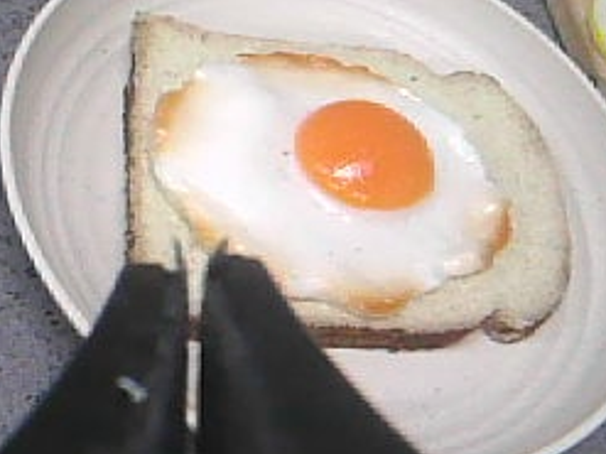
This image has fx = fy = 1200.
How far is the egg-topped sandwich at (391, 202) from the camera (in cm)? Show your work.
Actual size ≈ 13.3 cm
Endpoints: (129, 162), (568, 230)
Size in pixels = √((568 - 129)² + (230 - 162)²) = 444 px
Distance = focal length × actual size / size in pixels = 1200 × 13.3 / 444 = 35.9 cm
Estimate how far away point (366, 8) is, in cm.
41.9
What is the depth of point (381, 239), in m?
0.34
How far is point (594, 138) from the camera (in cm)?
38.4
